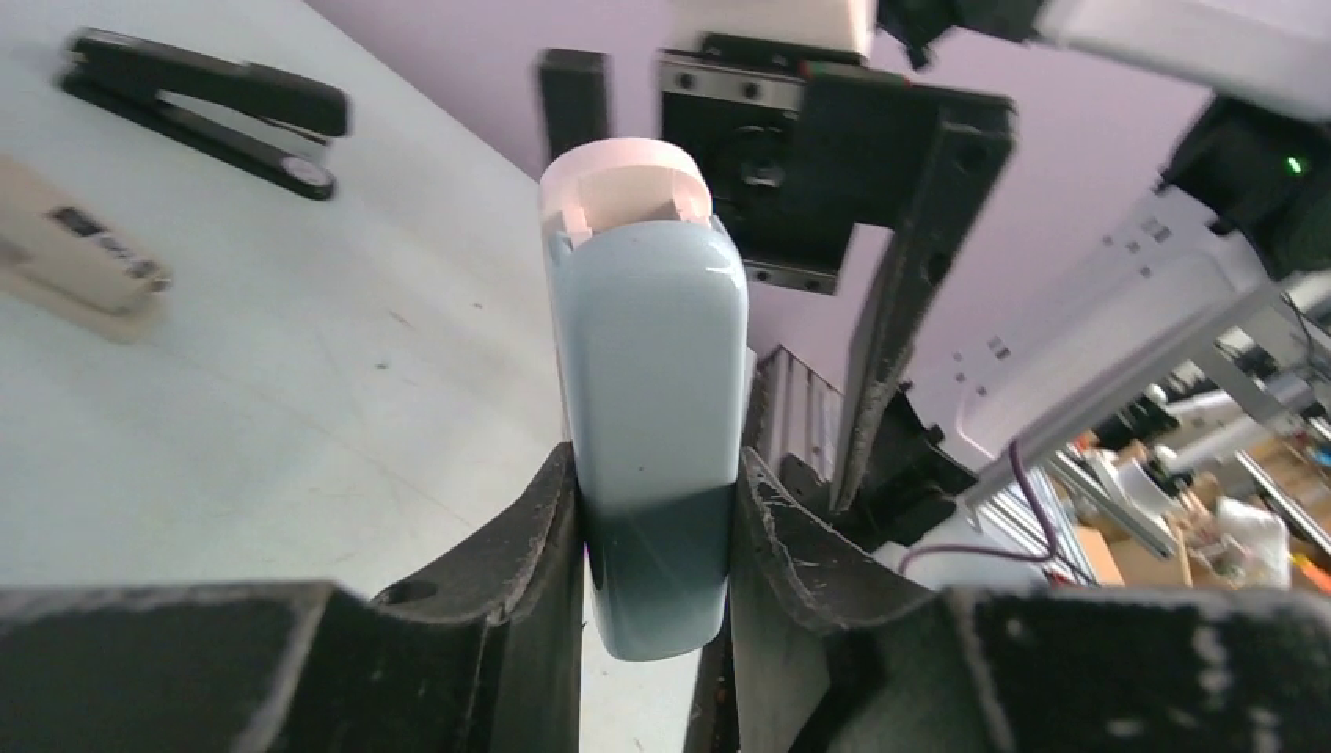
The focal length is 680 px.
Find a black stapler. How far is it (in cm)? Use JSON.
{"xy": [242, 110], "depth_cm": 42.1}
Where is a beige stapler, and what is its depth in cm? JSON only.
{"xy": [76, 267], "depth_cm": 29.1}
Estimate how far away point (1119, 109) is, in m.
0.620
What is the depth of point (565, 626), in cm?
8.2
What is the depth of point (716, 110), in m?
0.211
